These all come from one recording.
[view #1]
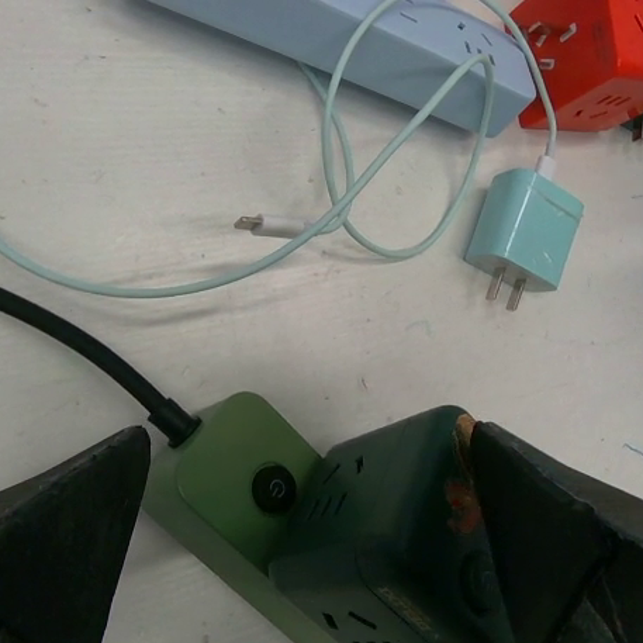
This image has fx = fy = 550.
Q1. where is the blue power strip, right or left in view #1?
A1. Right

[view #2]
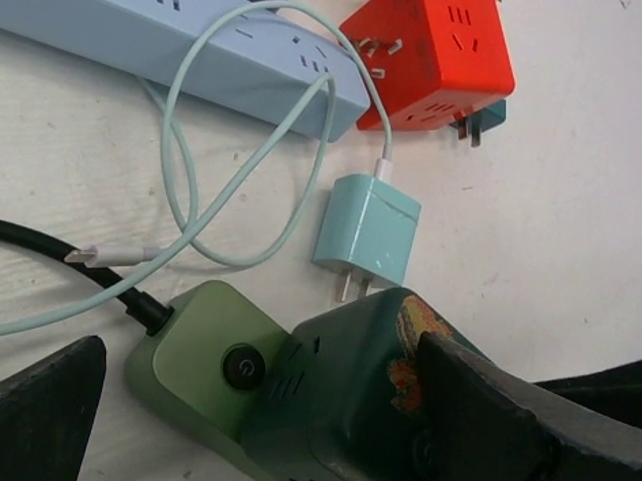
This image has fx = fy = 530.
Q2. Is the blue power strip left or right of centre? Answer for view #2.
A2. Left

